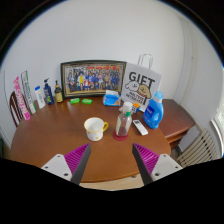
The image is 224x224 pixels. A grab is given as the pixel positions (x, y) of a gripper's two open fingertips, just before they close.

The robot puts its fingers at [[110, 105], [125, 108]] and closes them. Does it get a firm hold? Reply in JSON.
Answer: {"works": false, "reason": "finger_hits_object"}

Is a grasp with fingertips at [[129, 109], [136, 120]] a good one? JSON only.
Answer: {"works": false, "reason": "finger_hits_object"}

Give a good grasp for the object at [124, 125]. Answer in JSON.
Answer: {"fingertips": [[120, 110], [133, 110]]}

